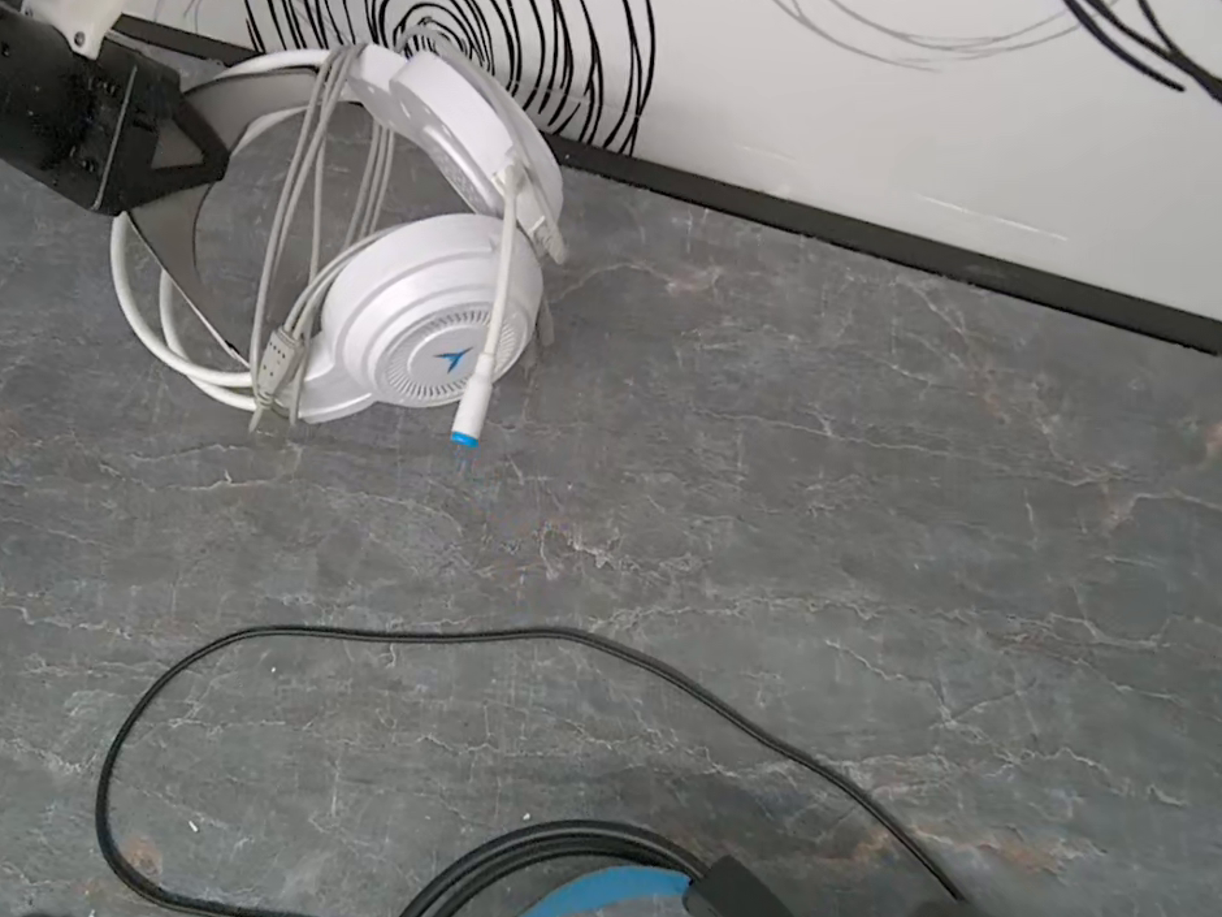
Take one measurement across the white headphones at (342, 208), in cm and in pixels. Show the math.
Real size: about 16.5 cm
Endpoints: (319, 421), (360, 46)
Size in the image = sqrt((360 - 319)^2 + (421 - 46)^2) = 377 px
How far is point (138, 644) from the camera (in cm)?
43.4
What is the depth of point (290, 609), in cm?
43.6
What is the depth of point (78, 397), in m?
0.507
